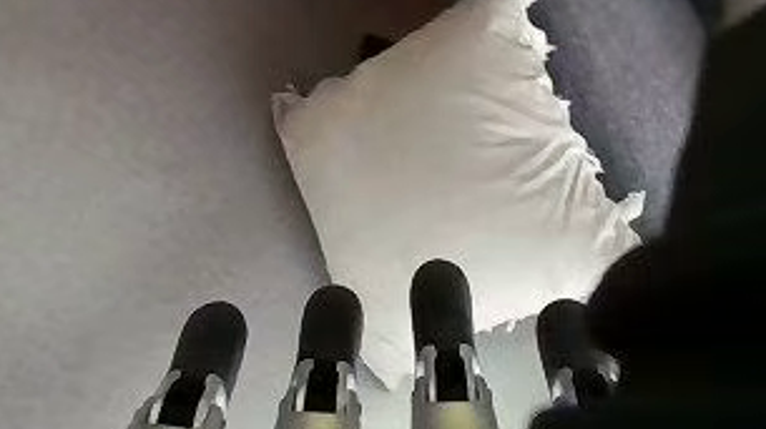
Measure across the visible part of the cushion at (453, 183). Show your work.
Physical size ≈ 37.4 cm
Endpoints: (385, 52), (522, 317)
Apparent size = √((522 - 385)² + (317 - 52)²) = 298 px
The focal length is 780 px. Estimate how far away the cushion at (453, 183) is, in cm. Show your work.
Depth = focal length · physical size / apparent size = 780 · 37.4 / 298 = 97.9 cm
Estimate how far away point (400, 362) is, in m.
1.029
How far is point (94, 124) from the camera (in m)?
0.922
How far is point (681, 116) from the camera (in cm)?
110.0
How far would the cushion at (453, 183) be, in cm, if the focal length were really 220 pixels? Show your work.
Depth = focal length · physical size / apparent size = 220 · 37.4 / 298 = 27.6 cm
